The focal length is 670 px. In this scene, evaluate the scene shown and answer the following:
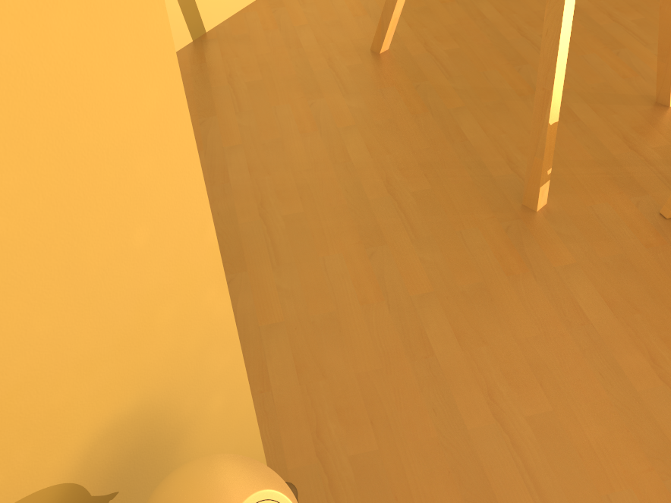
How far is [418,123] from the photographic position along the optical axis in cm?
228

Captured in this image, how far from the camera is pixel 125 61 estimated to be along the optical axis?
27.2 inches

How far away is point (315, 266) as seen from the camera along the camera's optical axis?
181 cm

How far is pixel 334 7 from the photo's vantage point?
2.97 m

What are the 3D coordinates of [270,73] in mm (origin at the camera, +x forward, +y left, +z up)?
(2569, 247, 675)

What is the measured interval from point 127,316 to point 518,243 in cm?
126

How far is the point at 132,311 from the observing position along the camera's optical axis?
32.9 inches

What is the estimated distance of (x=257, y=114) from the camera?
2.36 meters

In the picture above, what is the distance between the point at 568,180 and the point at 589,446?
899 millimetres

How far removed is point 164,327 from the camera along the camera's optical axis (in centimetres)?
91

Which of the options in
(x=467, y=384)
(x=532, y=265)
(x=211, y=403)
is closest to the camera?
(x=211, y=403)

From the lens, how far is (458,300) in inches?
66.9

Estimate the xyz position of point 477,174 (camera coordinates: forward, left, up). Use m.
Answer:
(2.07, -0.43, 0.23)

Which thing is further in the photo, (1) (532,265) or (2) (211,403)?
(1) (532,265)

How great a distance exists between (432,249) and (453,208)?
188 millimetres

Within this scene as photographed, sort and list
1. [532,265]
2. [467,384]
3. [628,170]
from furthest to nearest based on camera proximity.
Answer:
[628,170] → [532,265] → [467,384]

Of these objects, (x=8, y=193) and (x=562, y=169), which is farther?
(x=562, y=169)

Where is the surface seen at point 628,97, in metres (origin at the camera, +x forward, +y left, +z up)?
(2.34, -1.00, 0.53)

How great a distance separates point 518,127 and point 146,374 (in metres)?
1.68

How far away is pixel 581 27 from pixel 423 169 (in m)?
1.14

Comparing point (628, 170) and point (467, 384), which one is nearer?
point (467, 384)

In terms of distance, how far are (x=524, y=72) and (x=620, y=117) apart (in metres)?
0.41

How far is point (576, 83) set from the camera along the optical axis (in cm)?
242
